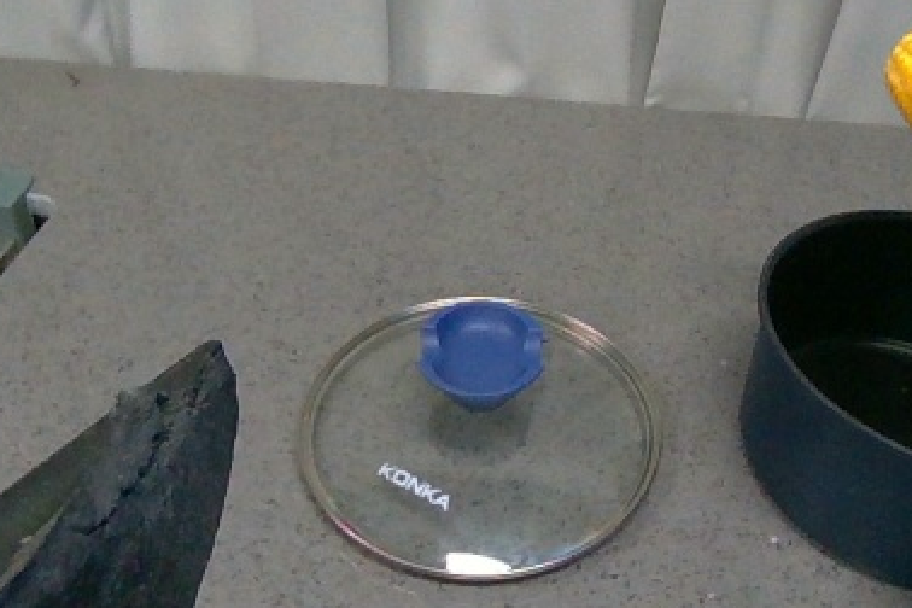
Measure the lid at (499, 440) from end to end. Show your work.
Actual span ~ 16.8 cm
Edges: (302, 440), (659, 440)
Span in the image = 659 - 302 = 357 px
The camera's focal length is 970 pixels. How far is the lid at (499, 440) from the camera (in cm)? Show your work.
Depth = focal length * actual span / span in the image = 970 * 16.8 / 357 = 45.6 cm
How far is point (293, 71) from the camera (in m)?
0.75
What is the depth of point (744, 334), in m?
0.53
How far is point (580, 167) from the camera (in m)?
0.67
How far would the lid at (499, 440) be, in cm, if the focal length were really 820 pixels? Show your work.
Depth = focal length * actual span / span in the image = 820 * 16.8 / 357 = 38.6 cm
